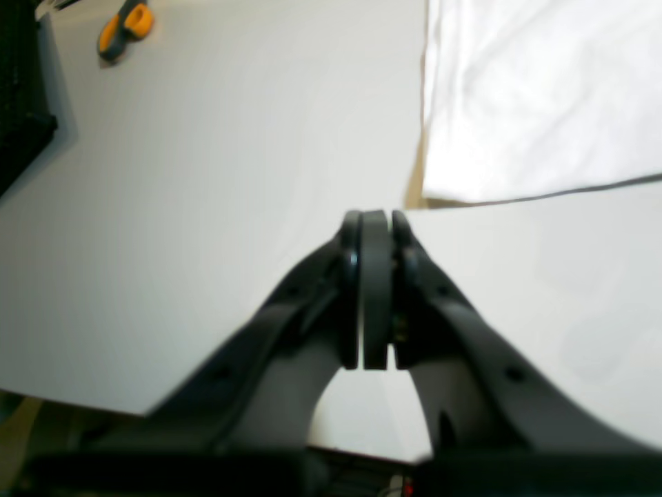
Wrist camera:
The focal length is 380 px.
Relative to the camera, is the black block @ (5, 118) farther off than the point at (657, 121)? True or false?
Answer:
True
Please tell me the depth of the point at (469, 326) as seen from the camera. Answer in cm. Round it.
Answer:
Roughly 7cm.
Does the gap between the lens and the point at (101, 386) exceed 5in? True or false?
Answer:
True
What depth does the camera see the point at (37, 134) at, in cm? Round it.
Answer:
I'd say 42cm.
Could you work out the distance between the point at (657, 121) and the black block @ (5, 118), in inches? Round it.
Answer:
Around 23in, point to point.
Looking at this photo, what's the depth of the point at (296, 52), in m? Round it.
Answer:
Roughly 0.30m from the viewpoint.
